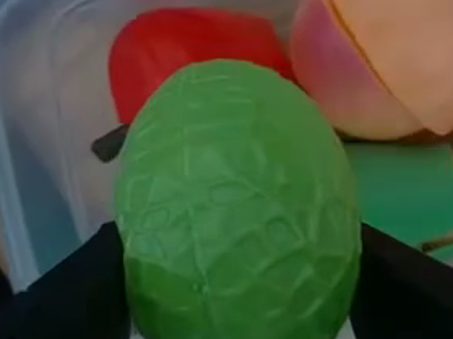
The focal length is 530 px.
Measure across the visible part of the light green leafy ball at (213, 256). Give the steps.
Real size ≈ 3.9 cm
Edges: (125, 270), (358, 235)
Size in pixels = √((358 − 125)² + (270 − 235)²) = 236 px
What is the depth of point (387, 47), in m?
0.14
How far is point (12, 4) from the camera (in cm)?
12.7
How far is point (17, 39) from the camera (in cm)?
13.7
